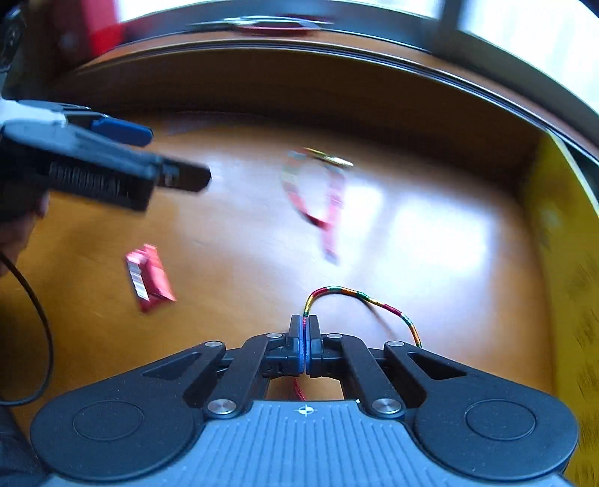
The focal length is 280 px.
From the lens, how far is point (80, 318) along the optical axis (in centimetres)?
17.2

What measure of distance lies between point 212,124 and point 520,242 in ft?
1.247

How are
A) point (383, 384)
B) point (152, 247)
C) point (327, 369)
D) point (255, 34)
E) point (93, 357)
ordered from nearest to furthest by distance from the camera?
point (383, 384)
point (327, 369)
point (93, 357)
point (152, 247)
point (255, 34)

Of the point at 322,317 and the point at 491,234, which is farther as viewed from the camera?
the point at 491,234

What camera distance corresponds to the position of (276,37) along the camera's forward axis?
9.42 inches

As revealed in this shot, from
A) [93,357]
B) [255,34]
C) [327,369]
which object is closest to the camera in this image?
[327,369]

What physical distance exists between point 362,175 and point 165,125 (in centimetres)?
26.5

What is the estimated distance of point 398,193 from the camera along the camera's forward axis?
0.253 meters

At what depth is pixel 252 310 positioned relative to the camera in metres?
0.188

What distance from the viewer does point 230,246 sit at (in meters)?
0.214

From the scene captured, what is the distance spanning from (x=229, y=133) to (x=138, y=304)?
8.43 inches

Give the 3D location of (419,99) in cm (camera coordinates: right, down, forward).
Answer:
(11.8, -16.5, 23.8)

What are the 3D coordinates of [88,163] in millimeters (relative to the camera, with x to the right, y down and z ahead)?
(-96, -42, 91)

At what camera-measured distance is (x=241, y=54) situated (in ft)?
0.805

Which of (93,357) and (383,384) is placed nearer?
(383,384)

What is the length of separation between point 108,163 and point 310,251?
0.504ft

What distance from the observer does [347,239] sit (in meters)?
0.222

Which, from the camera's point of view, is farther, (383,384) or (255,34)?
(255,34)

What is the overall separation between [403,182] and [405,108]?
0.274ft

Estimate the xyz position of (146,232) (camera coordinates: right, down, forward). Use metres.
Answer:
(-0.140, -0.024, 0.218)

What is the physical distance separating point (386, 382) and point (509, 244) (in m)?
0.251

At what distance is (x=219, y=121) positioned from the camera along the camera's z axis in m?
0.309

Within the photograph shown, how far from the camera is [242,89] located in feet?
0.932
